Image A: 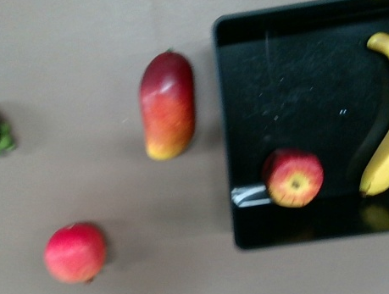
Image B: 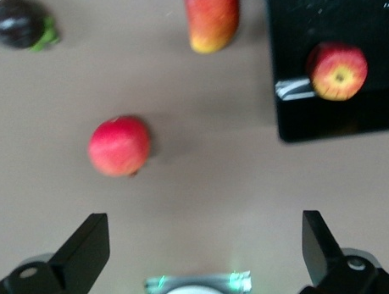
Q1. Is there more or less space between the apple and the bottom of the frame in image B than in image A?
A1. more

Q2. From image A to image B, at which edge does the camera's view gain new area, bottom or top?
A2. bottom

